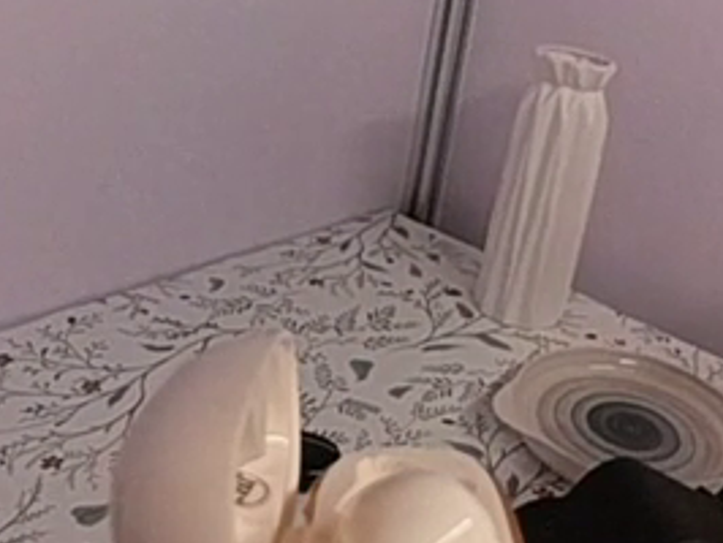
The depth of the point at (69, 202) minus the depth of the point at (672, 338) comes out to -13.8 centimetres.
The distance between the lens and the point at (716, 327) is 85.1 centimetres.
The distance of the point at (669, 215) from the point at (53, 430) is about 59.0 centimetres.
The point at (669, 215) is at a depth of 85.6 centimetres.
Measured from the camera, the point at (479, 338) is 78.4 centimetres away.
